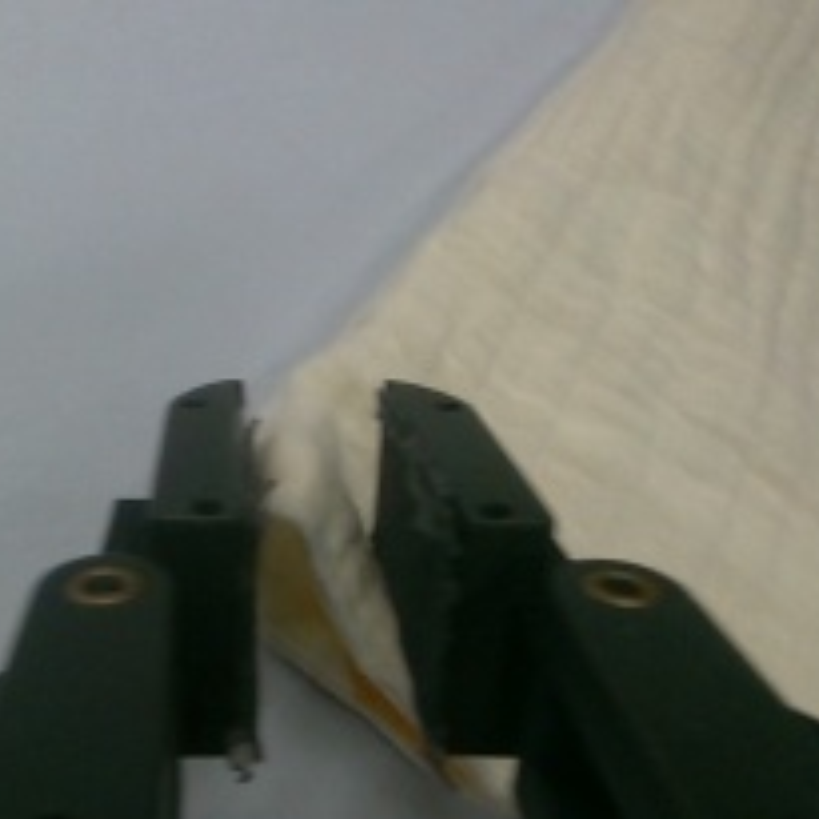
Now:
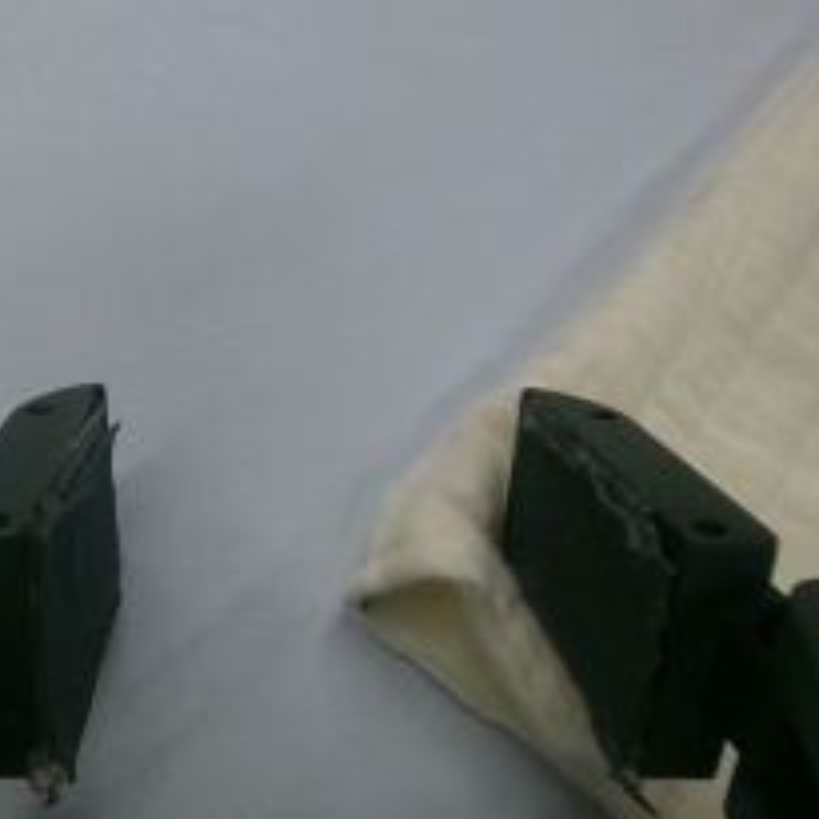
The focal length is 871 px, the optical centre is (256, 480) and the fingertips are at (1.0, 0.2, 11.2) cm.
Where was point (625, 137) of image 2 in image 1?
[417, 143]
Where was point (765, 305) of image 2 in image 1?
[530, 271]
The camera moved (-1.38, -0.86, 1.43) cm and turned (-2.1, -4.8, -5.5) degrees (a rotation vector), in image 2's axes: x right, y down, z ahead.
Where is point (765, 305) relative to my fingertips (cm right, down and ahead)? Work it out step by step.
Match in image 1: (530, 271)
Lens distortion: small
Without the rotation = (530, 271) rotated by (2.1, 4.8, 5.5) degrees = (637, 262)
Disparity in x = 637 - 765 = -128 px
Pixels from centre = 637 - 256 = 381 px
Depth = (focal length * move right - pixels from centre * move ahead) / disparity = (871 * (-1.38) - 381 * 1.43) / (-128) = (-1201.98 - 544.83) / (-128) = -1746.81 / (-128) = 13.6 cm
Right of the camera = (x - centre x) * depth / focal length = (765 - 256) * 13.6 / 871 = 7.9 cm
Down from the camera = (y - centre y) * depth / focal length = (305 - 480) * 13.6 / 871 = -2.7 cm
Offset = (right, down, depth) - fingertips = (7.9, -2.7, 13.6) - (1.0, 0.2, 11.2) = (6.9, -2.9, 2.4) cm
Would closing now pinch that exact spot? no
